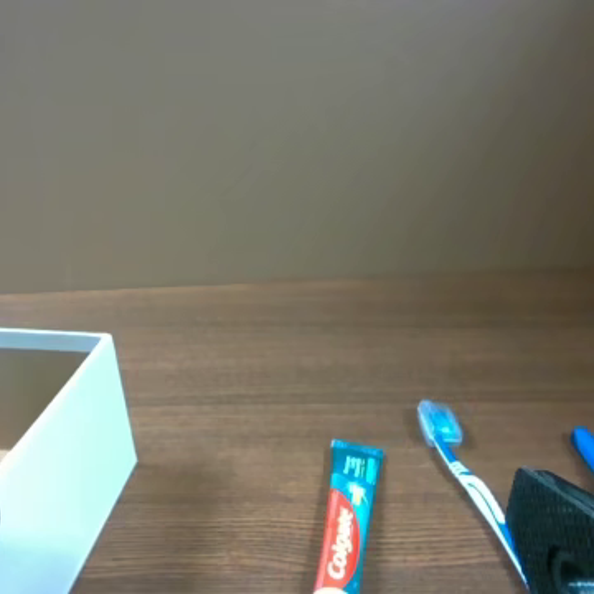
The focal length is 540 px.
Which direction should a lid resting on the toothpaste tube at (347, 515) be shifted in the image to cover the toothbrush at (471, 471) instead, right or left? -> right
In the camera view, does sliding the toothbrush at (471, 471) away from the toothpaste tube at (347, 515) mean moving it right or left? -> right
